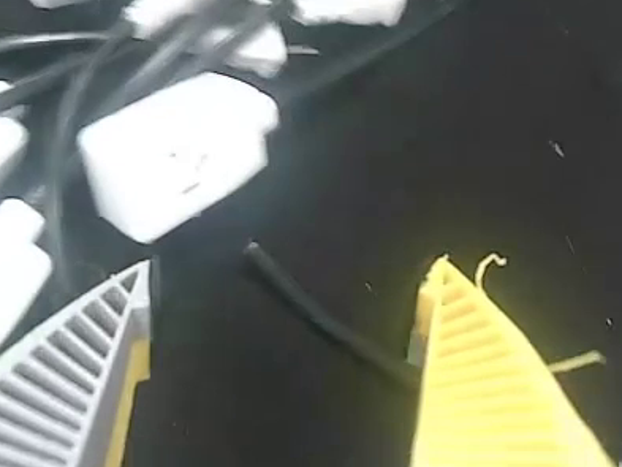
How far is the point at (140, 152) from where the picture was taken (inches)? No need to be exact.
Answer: 7 inches
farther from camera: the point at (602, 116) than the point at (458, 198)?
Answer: yep
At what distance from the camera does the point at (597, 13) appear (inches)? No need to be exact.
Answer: 12 inches
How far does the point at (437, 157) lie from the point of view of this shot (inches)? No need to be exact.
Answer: 10 inches
